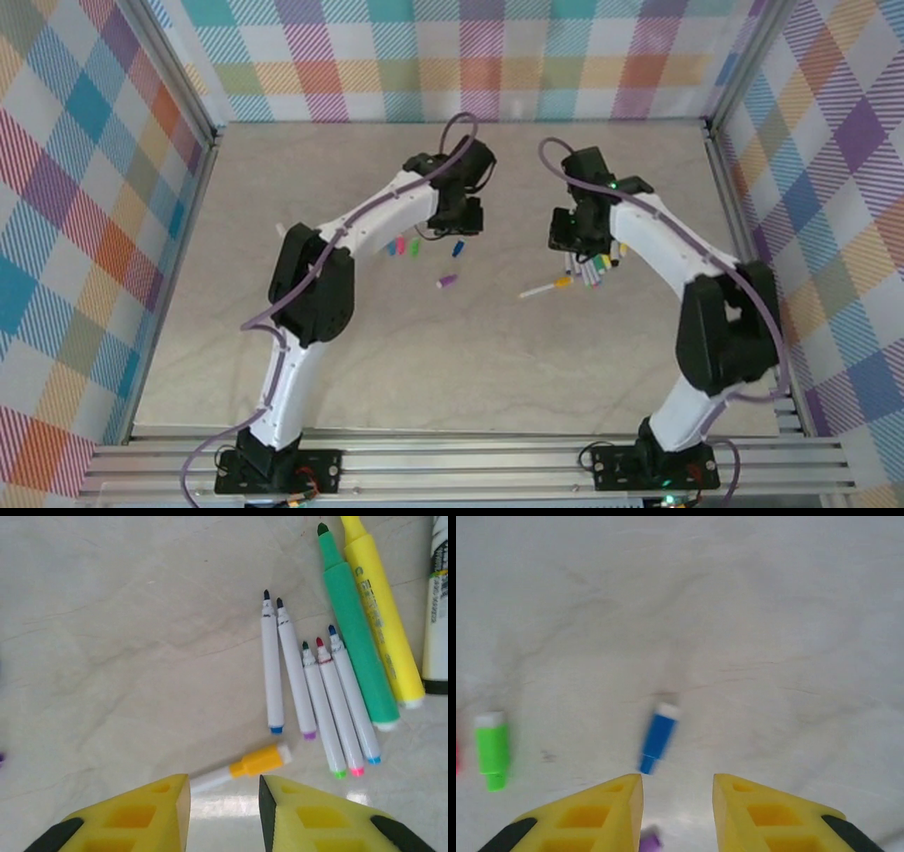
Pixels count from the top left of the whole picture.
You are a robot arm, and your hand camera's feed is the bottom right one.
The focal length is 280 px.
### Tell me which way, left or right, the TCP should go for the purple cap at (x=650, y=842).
The purple cap at (x=650, y=842)? left.

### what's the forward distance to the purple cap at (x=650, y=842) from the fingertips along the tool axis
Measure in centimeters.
About 3.8 centimeters, forward only.

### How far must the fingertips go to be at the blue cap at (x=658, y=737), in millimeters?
The blue cap at (x=658, y=737) is 61 millimeters away.

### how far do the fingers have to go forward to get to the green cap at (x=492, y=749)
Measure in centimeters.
4.5 centimeters in the pointing direction.

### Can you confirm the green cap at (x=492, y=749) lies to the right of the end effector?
no

